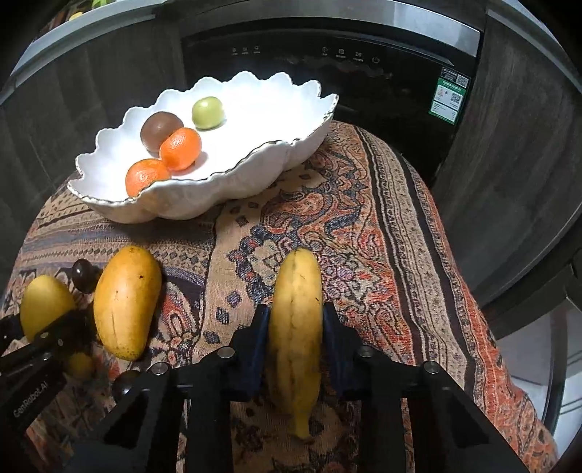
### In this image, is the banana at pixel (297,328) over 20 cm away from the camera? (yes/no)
no

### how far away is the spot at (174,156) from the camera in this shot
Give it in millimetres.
Close to 181 mm.

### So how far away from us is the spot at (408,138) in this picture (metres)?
About 0.30 m from the camera.

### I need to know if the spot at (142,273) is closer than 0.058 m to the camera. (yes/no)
no

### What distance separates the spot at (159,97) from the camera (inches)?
Estimated at 9 in.

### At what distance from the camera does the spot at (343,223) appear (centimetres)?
17 cm.

